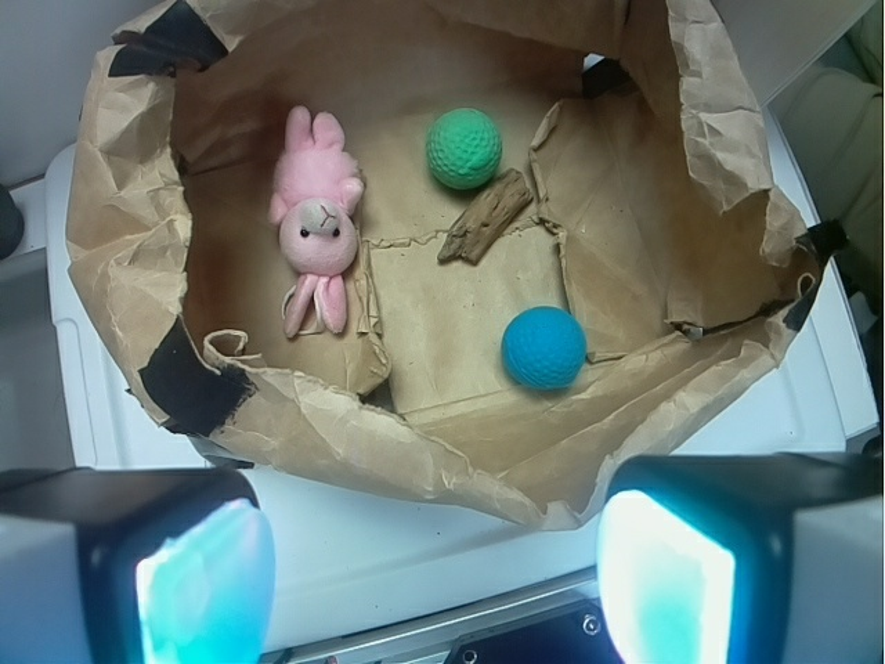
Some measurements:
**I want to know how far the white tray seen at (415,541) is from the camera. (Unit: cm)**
22.6 centimetres.

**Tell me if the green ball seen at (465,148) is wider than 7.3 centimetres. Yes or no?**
No.

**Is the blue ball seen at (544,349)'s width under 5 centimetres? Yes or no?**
Yes.

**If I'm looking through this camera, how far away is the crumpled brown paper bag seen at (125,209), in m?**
0.142 metres.

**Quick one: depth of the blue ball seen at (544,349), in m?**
0.212 metres.

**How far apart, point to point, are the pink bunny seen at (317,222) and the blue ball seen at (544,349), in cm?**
12.0 centimetres.

